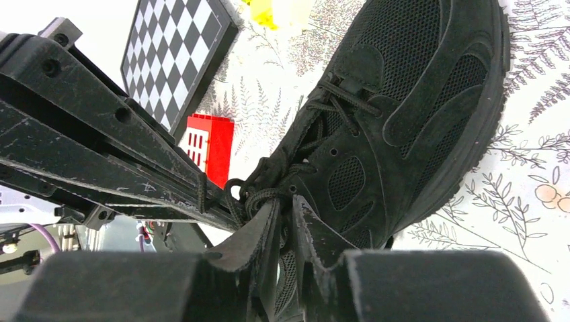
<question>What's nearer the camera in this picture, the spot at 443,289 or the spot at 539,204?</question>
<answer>That would be the spot at 443,289.</answer>
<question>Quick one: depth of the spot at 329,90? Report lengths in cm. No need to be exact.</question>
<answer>17 cm, roughly.</answer>
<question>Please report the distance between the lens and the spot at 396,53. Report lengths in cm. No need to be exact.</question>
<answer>Depth: 15 cm.</answer>
